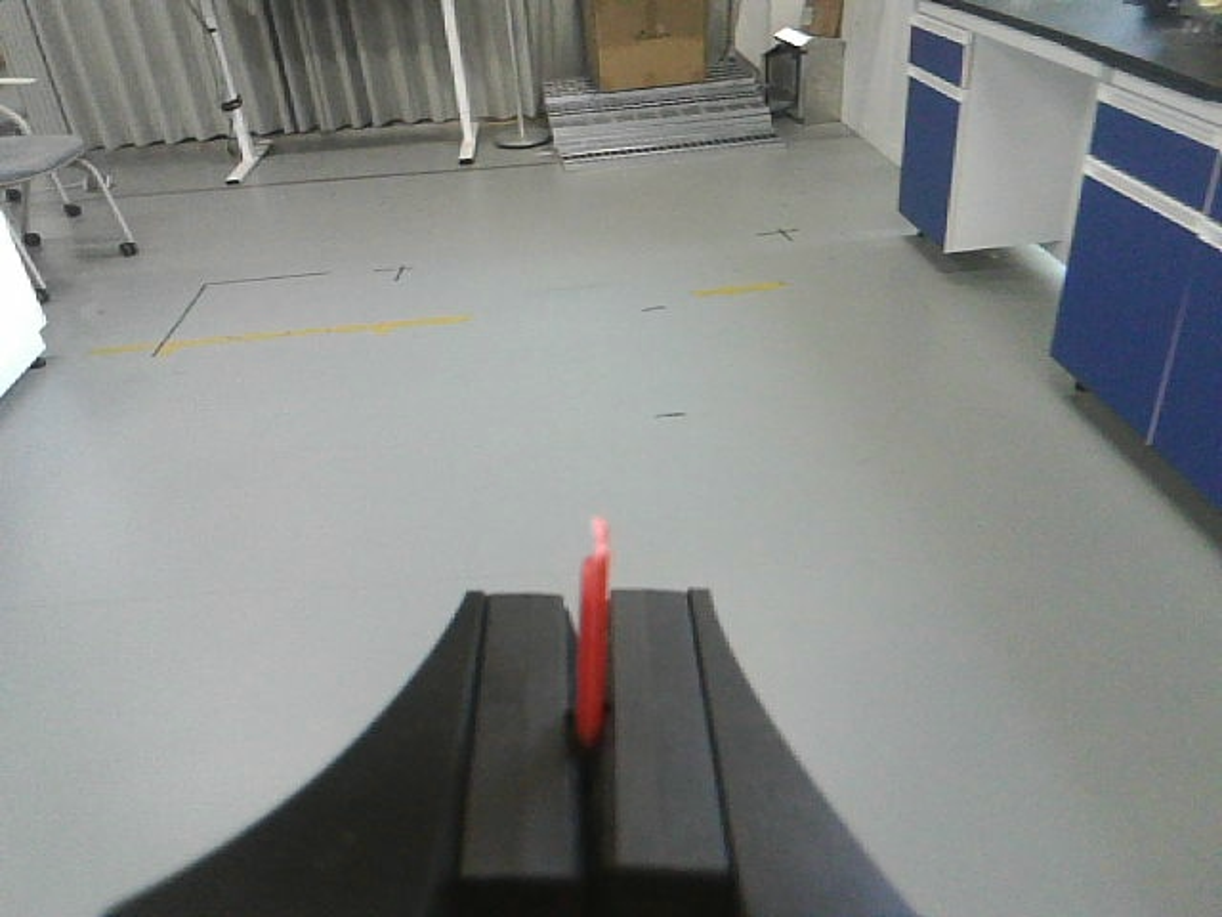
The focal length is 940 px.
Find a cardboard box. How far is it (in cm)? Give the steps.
Position in the image: (642, 42)
Endpoints: (587, 45), (705, 45)
Span in pixels = 705 - 587 = 118 px
Real span ~ 51.6 cm
Distance from the camera = focal length * real span / span in pixels = 940 * 51.6 / 118 = 411.1 cm
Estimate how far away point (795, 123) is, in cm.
424.4
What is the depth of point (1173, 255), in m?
1.642
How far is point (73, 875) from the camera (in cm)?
125.3
